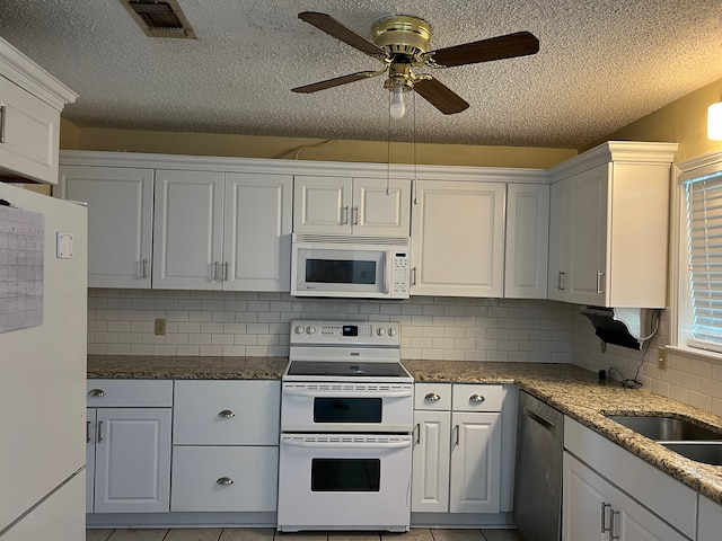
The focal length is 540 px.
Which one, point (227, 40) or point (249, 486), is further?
point (249, 486)

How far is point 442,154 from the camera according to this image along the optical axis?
11.9 feet

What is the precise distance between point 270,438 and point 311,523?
506 mm

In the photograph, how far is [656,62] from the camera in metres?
2.18

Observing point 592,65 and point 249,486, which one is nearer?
point 592,65

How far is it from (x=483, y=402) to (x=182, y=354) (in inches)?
75.5

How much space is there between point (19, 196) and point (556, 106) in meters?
2.44

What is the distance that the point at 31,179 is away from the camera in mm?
1910

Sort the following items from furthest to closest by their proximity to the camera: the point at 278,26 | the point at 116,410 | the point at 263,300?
the point at 263,300
the point at 116,410
the point at 278,26

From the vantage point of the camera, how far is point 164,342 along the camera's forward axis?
3479 millimetres

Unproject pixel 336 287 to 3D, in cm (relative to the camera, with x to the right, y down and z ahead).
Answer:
(-15, 11, 323)

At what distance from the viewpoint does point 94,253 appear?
3158 mm

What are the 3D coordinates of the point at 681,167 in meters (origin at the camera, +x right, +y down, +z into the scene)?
(1.53, -0.49, 2.56)

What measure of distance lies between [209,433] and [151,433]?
1.01ft

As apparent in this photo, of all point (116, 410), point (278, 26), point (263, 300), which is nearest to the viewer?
point (278, 26)

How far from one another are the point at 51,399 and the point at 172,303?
1.86m

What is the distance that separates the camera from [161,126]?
3393mm

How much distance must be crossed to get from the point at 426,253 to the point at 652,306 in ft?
4.16

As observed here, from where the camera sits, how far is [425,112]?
9.56 feet

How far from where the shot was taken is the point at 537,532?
270 centimetres

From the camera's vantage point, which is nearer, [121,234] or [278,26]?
[278,26]

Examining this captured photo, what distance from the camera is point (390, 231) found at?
3.31 meters

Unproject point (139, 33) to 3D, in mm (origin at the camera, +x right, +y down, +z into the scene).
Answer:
(-845, -905, 2045)
